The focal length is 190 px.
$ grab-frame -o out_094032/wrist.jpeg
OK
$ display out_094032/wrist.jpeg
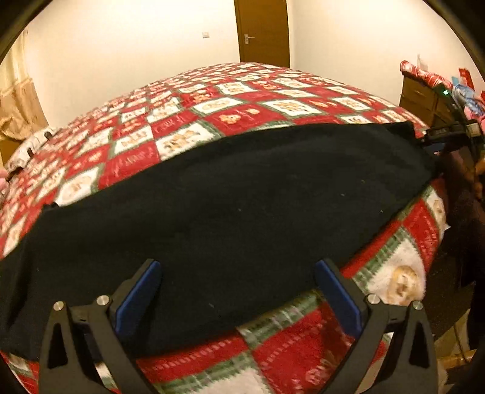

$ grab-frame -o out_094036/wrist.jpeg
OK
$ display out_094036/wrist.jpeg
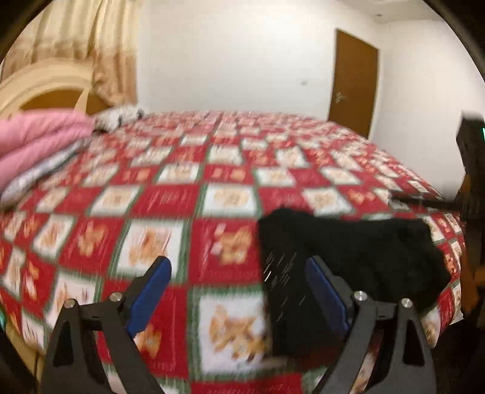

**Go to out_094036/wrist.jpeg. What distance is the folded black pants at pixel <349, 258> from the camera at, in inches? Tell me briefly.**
Roughly 7.5 in from the viewpoint.

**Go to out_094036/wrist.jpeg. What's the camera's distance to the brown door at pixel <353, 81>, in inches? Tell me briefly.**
About 73.8 in.

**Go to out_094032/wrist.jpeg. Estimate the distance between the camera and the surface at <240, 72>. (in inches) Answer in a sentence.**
Its depth is about 27.7 in.

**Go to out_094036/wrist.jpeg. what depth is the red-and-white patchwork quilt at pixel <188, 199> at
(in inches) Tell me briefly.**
Roughly 11.0 in.

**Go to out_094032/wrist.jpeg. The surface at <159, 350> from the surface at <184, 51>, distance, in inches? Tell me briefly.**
approx 99.4 in

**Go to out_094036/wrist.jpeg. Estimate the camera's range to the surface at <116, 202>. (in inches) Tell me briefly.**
Estimated at 10.4 in.

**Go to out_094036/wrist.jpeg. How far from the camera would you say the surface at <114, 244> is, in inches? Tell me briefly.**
Approximately 7.7 in.

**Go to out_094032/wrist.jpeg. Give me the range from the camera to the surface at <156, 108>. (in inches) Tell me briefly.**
Somewhere near 16.2 in.

